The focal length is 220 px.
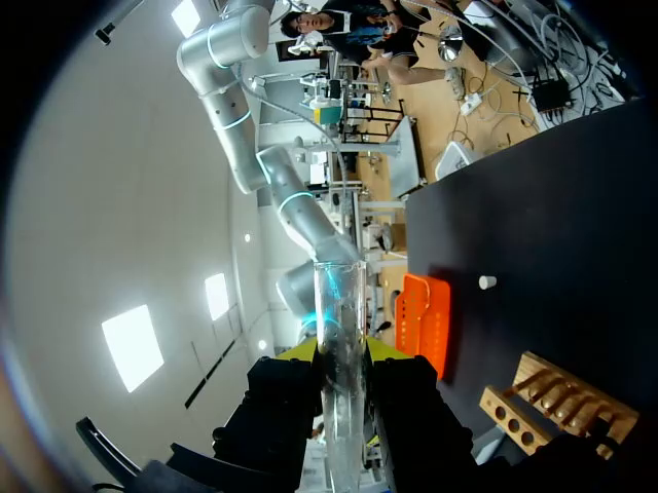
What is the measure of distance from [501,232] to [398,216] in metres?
2.41

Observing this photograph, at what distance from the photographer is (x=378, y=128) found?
9.837 ft

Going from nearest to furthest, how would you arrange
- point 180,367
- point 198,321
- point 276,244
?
point 180,367 < point 198,321 < point 276,244

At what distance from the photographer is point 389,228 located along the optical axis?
7.688 ft

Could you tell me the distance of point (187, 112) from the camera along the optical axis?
1812mm

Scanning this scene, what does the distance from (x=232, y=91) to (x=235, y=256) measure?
355.5cm

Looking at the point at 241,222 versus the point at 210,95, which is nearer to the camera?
the point at 210,95

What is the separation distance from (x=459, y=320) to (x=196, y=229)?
294.7 centimetres

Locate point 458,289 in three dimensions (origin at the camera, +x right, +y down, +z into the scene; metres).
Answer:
(0.255, 0.069, 0.422)

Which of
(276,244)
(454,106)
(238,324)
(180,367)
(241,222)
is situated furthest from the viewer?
(276,244)

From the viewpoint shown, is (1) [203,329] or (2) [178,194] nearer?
(2) [178,194]

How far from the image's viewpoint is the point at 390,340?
3.45 m

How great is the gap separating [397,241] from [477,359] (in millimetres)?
2072

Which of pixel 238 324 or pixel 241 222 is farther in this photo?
pixel 241 222

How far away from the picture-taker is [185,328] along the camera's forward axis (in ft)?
6.21

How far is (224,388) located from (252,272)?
254.1 cm

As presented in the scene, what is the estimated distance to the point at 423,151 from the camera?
73.10 inches

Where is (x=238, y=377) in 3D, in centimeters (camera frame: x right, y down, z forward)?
(-168.3, 198.7, 292.7)

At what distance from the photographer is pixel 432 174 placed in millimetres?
1762

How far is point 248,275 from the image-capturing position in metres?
4.08

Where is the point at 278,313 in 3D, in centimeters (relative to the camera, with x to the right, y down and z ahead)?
(-156.5, 143.2, 524.8)

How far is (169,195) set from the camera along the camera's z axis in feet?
5.78

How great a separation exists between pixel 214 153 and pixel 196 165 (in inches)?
25.17
